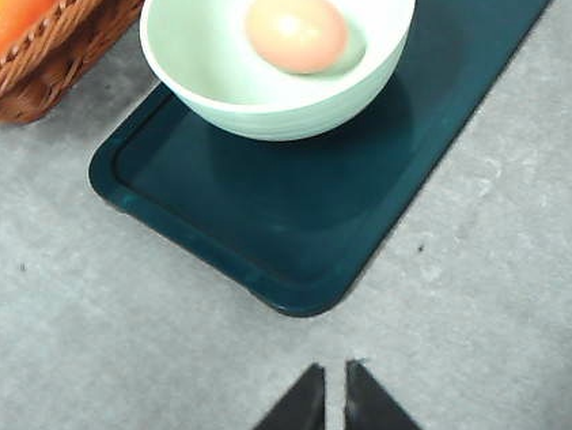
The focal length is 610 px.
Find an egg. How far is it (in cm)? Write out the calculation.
Location: (296, 29)
Edges: (249, 6), (344, 54)
Apparent size = √((344 − 249)² + (54 − 6)²) = 106 px
True size ≈ 5.7 cm
Distance from the camera = focal length × true size ÷ apparent size = 610 × 5.7 ÷ 106 = 32.8 cm
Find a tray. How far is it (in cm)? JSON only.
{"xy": [290, 217], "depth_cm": 31.0}
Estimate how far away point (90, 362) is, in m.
0.29
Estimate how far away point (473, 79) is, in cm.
33.2
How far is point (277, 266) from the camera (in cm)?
29.8
